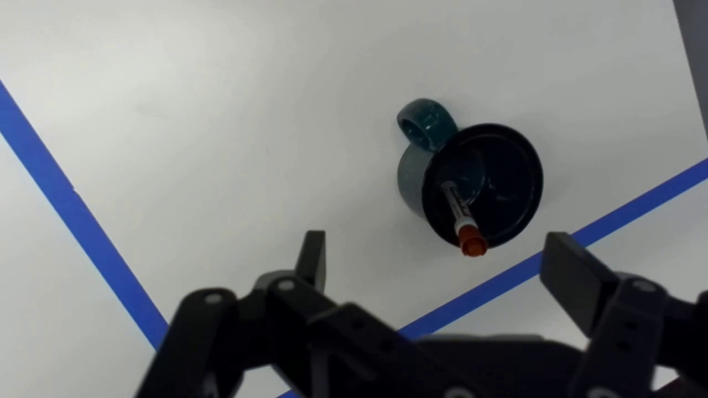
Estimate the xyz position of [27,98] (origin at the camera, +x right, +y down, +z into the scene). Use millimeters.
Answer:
(-265, -82, 328)

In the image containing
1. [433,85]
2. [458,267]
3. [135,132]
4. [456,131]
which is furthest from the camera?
[458,267]

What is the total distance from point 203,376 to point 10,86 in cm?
36.7

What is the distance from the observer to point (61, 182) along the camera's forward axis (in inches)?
13.61

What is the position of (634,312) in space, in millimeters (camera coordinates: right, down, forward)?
(66, 26, 96)

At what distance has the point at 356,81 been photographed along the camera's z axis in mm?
373

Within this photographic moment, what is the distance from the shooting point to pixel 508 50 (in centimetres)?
39.3

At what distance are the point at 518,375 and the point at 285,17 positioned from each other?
1.126ft

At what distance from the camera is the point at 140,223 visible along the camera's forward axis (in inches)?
14.35

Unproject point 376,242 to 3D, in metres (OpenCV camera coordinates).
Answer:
(0.021, 0.043, 0.410)

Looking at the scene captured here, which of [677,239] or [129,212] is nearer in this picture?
[129,212]

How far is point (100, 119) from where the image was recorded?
1.117 feet

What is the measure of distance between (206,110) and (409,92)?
18.5 cm

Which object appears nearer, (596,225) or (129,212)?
(129,212)

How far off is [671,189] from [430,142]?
1.083 ft

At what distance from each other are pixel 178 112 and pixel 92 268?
161 millimetres

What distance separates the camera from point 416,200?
13.58 inches

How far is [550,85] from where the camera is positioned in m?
0.41

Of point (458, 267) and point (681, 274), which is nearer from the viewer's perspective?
point (458, 267)

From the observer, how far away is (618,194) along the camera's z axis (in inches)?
17.70

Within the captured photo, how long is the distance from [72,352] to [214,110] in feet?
0.86

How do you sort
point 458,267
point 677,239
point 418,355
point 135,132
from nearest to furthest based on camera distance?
point 418,355 → point 135,132 → point 458,267 → point 677,239

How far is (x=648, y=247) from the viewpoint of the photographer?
0.47 meters
